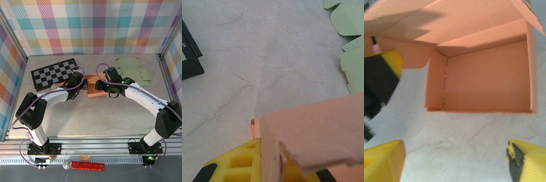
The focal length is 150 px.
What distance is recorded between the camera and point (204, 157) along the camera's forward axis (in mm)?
161

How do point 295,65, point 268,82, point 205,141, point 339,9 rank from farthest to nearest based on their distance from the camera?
1. point 339,9
2. point 295,65
3. point 268,82
4. point 205,141

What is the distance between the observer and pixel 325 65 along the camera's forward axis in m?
0.289

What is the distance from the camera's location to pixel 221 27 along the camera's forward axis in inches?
9.57

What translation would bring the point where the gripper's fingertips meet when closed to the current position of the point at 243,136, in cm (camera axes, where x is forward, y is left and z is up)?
(9.3, 3.1, -2.2)

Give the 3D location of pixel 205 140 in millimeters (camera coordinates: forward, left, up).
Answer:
(168, 79, -58)

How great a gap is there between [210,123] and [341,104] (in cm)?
15.6

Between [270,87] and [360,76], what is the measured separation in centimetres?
17.0

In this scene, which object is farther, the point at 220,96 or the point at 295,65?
the point at 295,65

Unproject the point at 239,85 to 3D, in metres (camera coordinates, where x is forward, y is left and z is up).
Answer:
(0.211, 0.048, 0.007)

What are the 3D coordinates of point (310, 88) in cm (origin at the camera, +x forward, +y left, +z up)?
(25.4, -6.2, 0.5)

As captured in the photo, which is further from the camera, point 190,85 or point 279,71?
point 279,71

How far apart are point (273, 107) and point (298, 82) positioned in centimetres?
6.7

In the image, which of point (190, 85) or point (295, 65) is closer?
point (190, 85)

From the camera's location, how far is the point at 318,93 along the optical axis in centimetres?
25.6

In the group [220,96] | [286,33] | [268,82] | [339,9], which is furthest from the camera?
[339,9]

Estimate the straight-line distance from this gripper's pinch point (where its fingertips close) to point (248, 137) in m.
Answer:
0.100

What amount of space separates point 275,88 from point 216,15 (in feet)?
0.536

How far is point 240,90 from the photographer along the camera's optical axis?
209 mm

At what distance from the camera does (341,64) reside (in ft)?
0.955

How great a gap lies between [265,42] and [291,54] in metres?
0.051

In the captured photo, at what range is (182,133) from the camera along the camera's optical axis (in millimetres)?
162

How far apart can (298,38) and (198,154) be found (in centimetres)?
25.7

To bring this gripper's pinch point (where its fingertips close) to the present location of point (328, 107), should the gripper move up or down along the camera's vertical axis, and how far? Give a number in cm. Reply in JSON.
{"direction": "up", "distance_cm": 2.8}

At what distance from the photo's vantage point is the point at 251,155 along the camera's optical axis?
70mm

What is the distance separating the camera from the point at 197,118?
17.4cm

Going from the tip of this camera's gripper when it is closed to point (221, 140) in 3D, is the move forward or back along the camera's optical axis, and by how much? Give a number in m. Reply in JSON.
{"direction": "forward", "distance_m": 0.082}
